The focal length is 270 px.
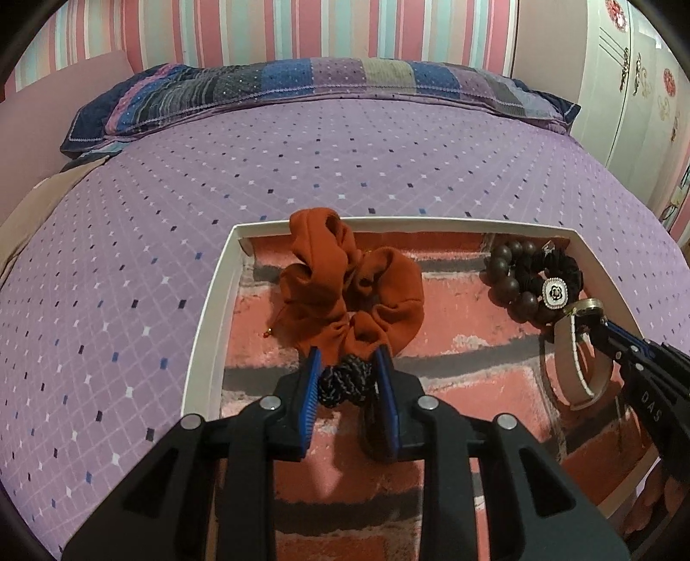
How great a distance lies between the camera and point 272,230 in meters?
0.18

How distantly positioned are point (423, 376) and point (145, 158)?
669 mm

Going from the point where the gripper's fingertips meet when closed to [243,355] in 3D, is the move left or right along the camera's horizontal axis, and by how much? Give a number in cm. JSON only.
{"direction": "left", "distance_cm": 6.2}

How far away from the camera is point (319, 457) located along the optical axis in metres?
0.11

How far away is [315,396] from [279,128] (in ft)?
1.70

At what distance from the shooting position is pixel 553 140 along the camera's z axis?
0.61 m

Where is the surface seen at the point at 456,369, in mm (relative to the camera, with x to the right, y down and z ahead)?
(67, 52, 145)

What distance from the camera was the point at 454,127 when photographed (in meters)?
0.50

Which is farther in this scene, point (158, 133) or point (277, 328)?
point (158, 133)

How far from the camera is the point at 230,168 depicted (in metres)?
0.33

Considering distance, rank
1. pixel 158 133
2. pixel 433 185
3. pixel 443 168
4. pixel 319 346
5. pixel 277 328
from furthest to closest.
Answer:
pixel 158 133, pixel 443 168, pixel 433 185, pixel 277 328, pixel 319 346

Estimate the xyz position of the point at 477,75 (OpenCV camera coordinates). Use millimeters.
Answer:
(510, -806, 699)

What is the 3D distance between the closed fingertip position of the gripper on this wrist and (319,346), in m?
0.01

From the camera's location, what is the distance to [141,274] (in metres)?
0.20

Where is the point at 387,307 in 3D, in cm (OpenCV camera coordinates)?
(2.2, 1.3, 13.9)

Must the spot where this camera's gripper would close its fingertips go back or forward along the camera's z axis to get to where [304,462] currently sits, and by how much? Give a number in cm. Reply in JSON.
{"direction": "back", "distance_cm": 2.0}

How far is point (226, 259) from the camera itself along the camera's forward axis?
0.16 m

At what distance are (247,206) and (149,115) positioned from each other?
852 mm

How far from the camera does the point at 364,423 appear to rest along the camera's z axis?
116 millimetres

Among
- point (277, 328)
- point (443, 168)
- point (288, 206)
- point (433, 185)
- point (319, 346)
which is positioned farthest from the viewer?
point (443, 168)

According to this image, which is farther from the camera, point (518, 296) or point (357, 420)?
point (518, 296)

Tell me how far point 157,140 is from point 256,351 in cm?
75.5

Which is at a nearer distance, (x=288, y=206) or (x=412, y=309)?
(x=412, y=309)

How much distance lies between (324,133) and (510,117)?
0.80 meters

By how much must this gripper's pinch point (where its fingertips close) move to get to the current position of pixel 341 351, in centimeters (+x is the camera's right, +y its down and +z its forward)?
(-0.2, -0.1, 0.0)

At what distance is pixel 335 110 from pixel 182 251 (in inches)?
20.91

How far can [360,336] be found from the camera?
0.13 metres
